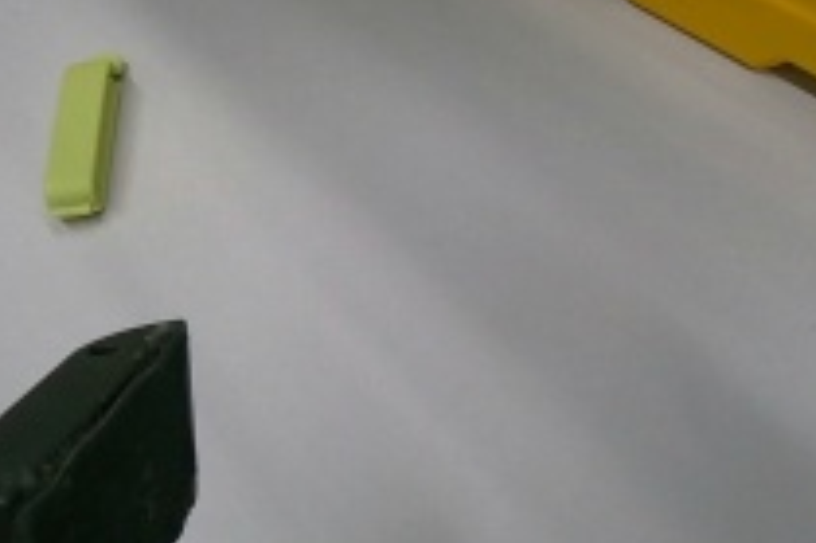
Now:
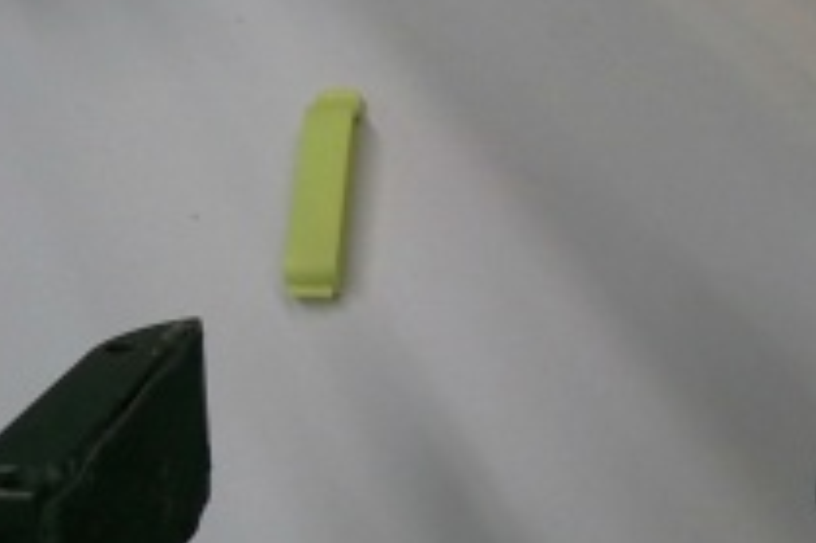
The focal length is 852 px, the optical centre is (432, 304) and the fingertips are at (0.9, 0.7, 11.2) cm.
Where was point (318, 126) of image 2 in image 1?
[76, 82]
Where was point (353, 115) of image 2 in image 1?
[111, 73]
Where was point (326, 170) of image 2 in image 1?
[82, 112]
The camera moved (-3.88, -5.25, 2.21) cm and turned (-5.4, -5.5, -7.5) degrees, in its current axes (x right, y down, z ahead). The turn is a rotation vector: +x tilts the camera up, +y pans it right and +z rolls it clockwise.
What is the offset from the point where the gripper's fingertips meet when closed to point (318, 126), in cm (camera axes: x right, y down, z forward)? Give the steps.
Match in image 1: (76, 82)
Lens distortion: small
Without the rotation = (76, 82) rotated by (5.4, 5.5, 7.5) degrees = (196, -37)
Disparity in y = -37 − 126 = -163 px
Pixels from centre = -37 − 304 = -341 px
Depth = (focal length × move down − pixels from centre × move ahead) ÷ disparity = (852 × (-5.25) − (-341) × 2.21) ÷ (-163) = (-4473 − (-753.61)) ÷ (-163) = -3719.39 ÷ (-163) = 22.8 cm
Right of the camera = (x − centre x) × depth ÷ focal length = (318 − 432) × 22.8 ÷ 852 = -3.1 cm
Down from the camera = (y − centre y) × depth ÷ focal length = (126 − 304) × 22.8 ÷ 852 = -4.8 cm
From the fingertips = (right, down, depth) − fingertips = (-3.1, -4.8, 22.8) − (0.9, 0.7, 11.2) = (-4.0, -5.5, 11.6) cm
Between the fingers? no
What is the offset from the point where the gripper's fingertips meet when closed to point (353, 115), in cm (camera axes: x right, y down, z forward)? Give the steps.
Match in image 1: (111, 73)
Lens distortion: small
Without the rotation = (111, 73) rotated by (5.4, 5.5, 7.5) degrees = (230, -43)
Disparity in y = -43 − 115 = -158 px
Pixels from centre = -43 − 304 = -347 px
Depth = (focal length × move down − pixels from centre × move ahead) ÷ disparity = (852 × (-5.25) − (-347) × 2.21) ÷ (-158) = (-4473 − (-766.87)) ÷ (-158) = -3706.13 ÷ (-158) = 23.5 cm
Right of the camera = (x − centre x) × depth ÷ focal length = (353 − 432) × 23.5 ÷ 852 = -2.2 cm
Down from the camera = (y − centre y) × depth ÷ focal length = (115 − 304) × 23.5 ÷ 852 = -5.2 cm
From the fingertips = (right, down, depth) − fingertips = (-2.2, -5.2, 23.5) − (0.9, 0.7, 11.2) = (-3.1, -5.9, 12.3) cm
Between the fingers? no
